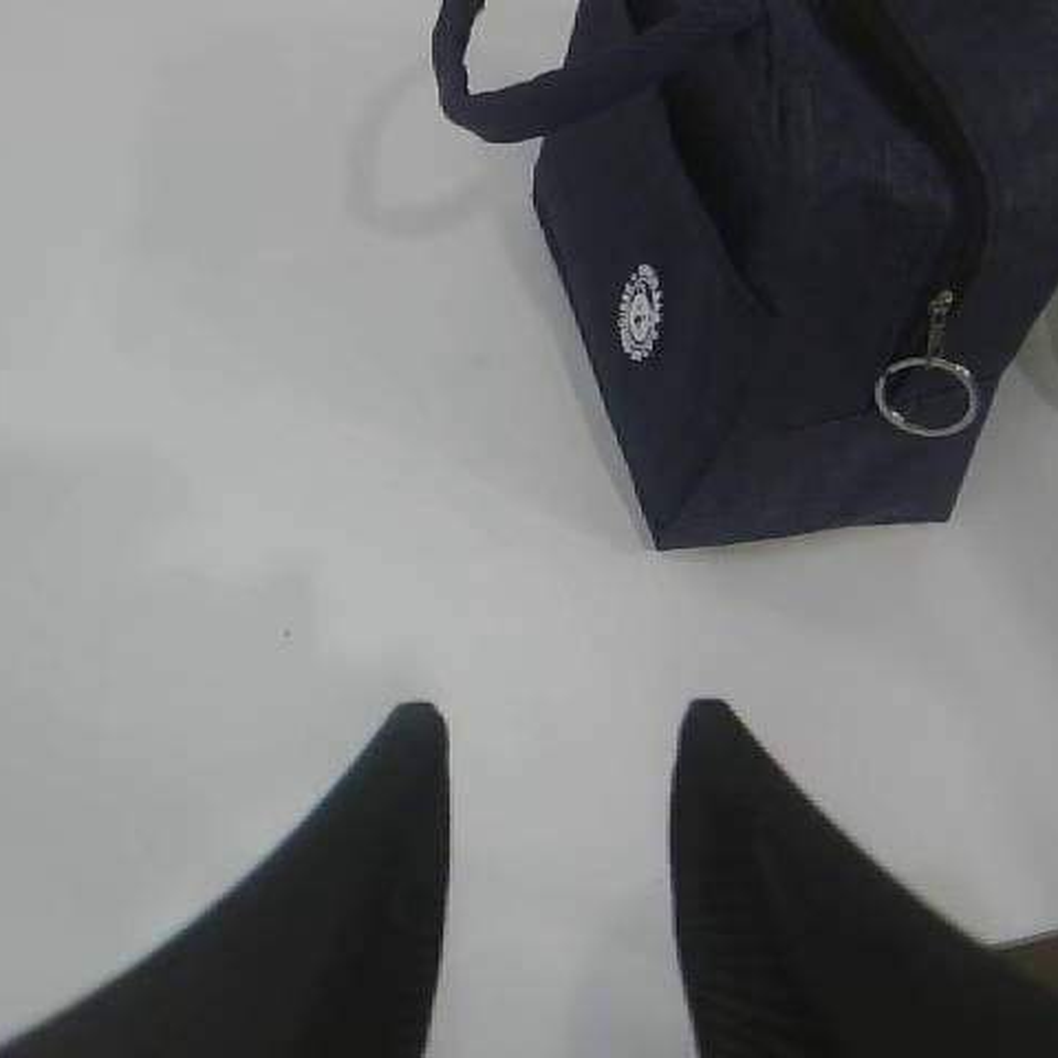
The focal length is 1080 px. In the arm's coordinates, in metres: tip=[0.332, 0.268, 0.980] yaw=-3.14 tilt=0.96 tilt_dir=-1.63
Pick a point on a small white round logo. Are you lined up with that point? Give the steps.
Small white round logo: at (640, 307)
Going straight down, the gripper lands at: (478, 1045)
Offset right in the image: about 0.045 m
Offset up in the image: about 0.225 m
Image right, in the arm's axes = (cos(yaw), sin(yaw)) = (cos(-3.14), sin(-3.14)) = (-1.000, -0.002)
Image up, in the arm's axes = (-sin(yaw), cos(yaw)) = (0.002, -1.000)
Move = offset right * image right + offset up * image up = 0.045 * (-1.000, -0.002) + 0.225 * (0.002, -1.000) = (-0.045, -0.225) m
Target = tip + move = (0.332, 0.268) + (-0.045, -0.225) = (0.287, 0.043) m
Distance to move = sqrt((-0.045)^2 + (-0.225)^2) = 0.229 m
Lined up (within 0.02 m)? 0.229 >= 0.02, so no
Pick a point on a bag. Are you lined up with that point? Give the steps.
Bag: at (816, 208)
Going straight down, the gripper lands at: (478, 1045)
Offset right in the image: about 0.074 m
Offset up in the image: about 0.177 m
Image right, in the arm's axes = (cos(yaw), sin(yaw)) = (cos(-3.14), sin(-3.14)) = (-1.000, -0.002)
Image up, in the arm's axes = (-sin(yaw), cos(yaw)) = (0.002, -1.000)
Move = offset right * image right + offset up * image up = 0.074 * (-1.000, -0.002) + 0.177 * (0.002, -1.000) = (-0.074, -0.177) m
Target = tip + move = (0.332, 0.268) + (-0.074, -0.177) = (0.258, 0.091) m
Distance to move = sqrt((-0.074)^2 + (-0.177)^2) = 0.192 m
Lined up (within 0.02 m)? 0.192 >= 0.02, so no
